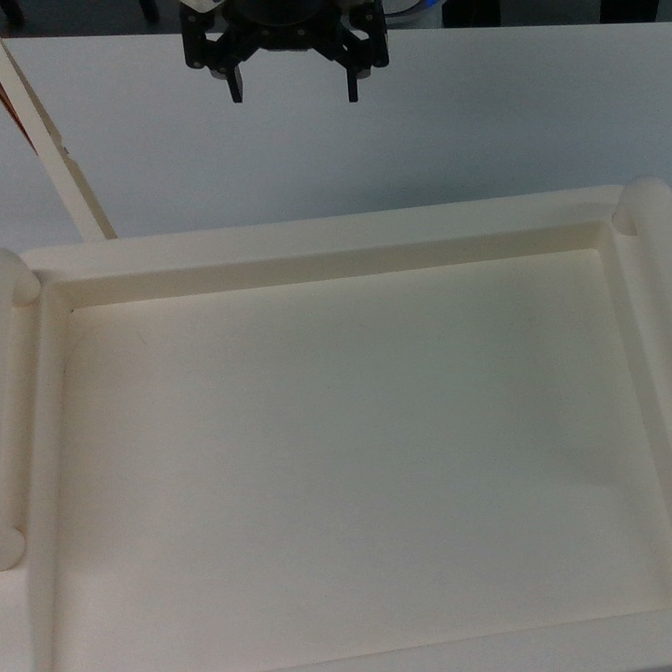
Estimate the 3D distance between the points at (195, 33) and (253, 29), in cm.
4.3
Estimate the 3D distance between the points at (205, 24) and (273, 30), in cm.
4.7
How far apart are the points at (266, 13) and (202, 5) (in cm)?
7.3
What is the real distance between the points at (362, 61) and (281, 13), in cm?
10.1
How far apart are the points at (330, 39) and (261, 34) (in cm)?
5.8
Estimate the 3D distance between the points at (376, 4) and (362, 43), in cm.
4.3
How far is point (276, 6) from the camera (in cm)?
55.0
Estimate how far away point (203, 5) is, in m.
0.49
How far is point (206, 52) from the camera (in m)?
0.63
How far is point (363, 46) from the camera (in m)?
0.64
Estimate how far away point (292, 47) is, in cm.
62.3
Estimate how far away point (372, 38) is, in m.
0.62
